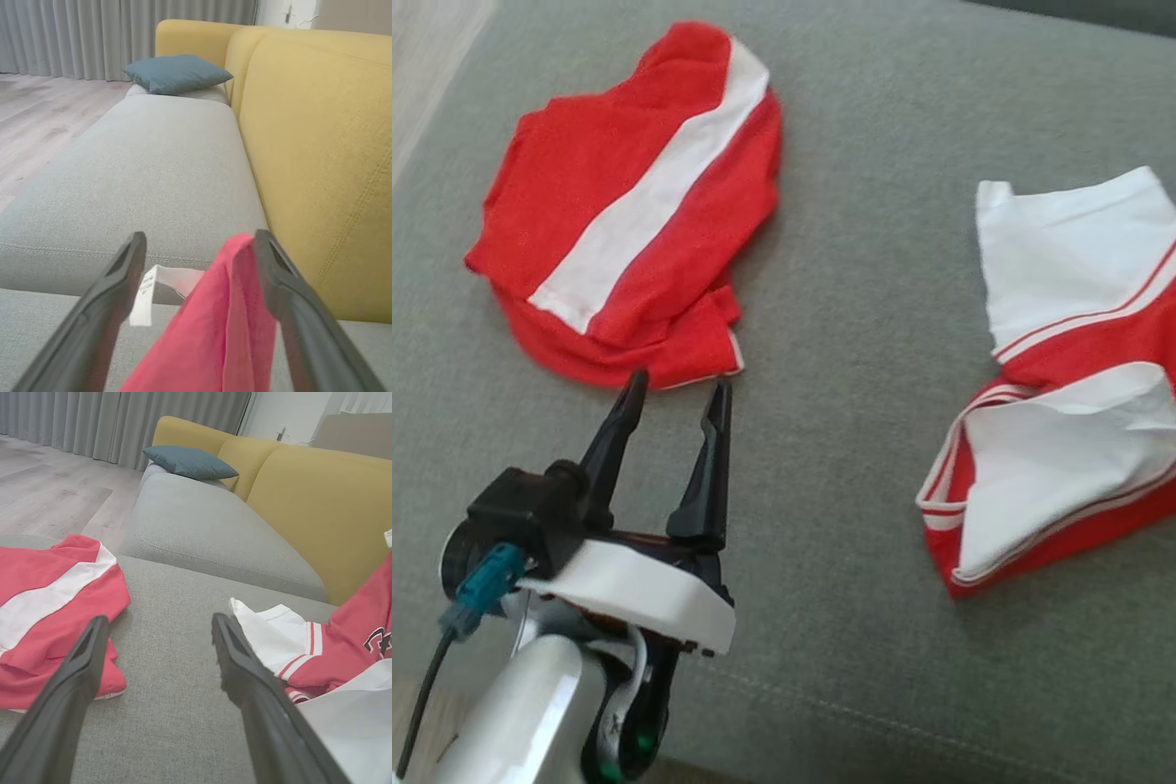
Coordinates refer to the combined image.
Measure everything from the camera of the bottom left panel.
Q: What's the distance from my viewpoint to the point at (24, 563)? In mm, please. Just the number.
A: 280
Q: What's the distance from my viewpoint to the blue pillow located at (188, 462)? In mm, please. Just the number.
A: 1610
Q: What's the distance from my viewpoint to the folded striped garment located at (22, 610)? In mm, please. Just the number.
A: 219
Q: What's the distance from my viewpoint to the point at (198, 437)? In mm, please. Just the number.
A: 2599
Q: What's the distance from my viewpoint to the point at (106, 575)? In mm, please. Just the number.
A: 316
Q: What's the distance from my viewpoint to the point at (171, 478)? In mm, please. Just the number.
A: 1359
